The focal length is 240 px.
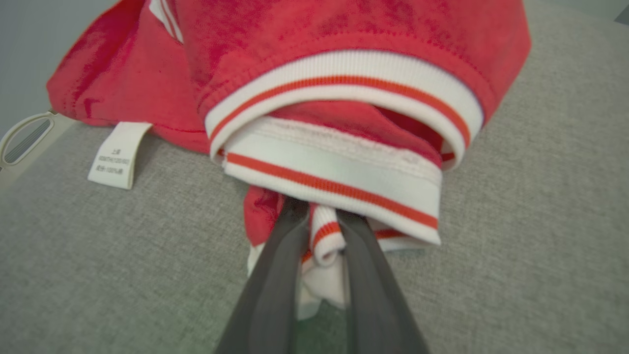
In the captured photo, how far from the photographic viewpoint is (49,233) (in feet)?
0.33

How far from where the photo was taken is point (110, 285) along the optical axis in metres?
0.09

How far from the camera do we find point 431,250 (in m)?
0.09

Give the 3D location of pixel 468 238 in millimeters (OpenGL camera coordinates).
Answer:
(57, -26, -89)

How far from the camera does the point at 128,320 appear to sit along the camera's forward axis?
0.08 m

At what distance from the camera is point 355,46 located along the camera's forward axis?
7.2 cm

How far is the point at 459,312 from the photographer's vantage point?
0.08 m

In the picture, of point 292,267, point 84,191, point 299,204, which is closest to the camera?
point 292,267

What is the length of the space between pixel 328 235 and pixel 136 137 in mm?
103

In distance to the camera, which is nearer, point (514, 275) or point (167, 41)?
point (514, 275)

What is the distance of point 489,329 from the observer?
7.5 cm

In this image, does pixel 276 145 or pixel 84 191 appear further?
pixel 84 191

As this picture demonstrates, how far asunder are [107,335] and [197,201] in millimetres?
55

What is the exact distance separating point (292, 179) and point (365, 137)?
0.03m

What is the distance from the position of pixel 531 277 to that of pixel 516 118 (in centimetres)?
7.5

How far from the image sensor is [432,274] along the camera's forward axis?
0.275 feet

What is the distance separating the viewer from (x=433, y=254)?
0.285ft

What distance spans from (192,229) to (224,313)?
0.114 feet

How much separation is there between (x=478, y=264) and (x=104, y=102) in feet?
0.63

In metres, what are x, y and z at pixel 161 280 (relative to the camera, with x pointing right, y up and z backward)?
(-0.058, -0.042, -0.088)

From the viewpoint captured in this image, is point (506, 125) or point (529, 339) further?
point (506, 125)

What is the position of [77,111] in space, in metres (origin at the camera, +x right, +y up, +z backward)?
(-0.130, 0.032, -0.126)

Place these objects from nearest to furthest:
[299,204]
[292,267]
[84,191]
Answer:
1. [292,267]
2. [299,204]
3. [84,191]
